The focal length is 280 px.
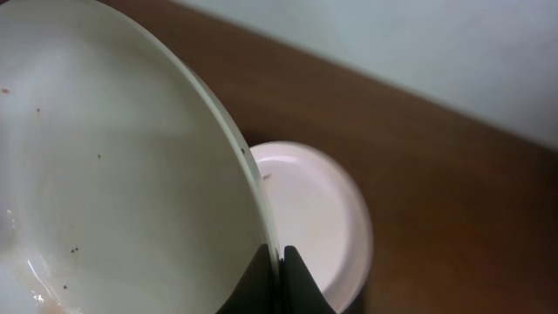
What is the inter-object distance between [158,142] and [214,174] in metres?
0.029

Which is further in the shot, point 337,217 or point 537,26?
point 537,26

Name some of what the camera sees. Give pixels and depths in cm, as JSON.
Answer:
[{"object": "tilted plate", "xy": [114, 174], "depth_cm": 12.6}]

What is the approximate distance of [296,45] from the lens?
1.564ft

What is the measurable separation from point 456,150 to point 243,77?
0.407 m

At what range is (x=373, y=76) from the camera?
51.8 centimetres

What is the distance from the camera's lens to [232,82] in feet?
1.302

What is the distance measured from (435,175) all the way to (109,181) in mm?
476

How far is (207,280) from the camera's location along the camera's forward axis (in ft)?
0.386

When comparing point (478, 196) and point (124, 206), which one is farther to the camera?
point (478, 196)

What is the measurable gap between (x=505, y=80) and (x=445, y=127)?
0.398 feet

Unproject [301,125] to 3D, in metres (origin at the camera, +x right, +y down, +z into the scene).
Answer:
(0.036, -0.044, 0.407)

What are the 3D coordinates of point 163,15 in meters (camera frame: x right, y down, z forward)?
(-0.165, -0.205, 0.409)

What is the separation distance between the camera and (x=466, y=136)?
21.70 inches

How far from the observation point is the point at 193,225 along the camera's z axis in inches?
4.55

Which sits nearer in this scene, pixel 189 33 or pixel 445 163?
pixel 189 33

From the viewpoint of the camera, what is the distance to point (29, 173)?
0.147 m

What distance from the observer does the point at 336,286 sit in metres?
0.298
